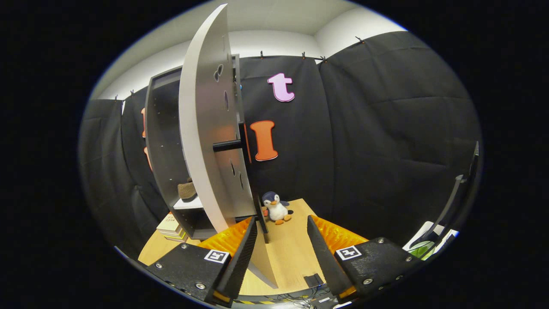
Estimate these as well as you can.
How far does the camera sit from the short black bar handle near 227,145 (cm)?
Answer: Roughly 11.8 cm.
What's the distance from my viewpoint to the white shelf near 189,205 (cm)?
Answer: Estimated at 42.1 cm.
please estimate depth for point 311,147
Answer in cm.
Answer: Its depth is about 99.5 cm.
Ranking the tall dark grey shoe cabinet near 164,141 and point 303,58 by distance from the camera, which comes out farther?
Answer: My answer is point 303,58.
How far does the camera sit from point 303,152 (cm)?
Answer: 99.3 cm from the camera.
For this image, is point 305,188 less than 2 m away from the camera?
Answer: yes
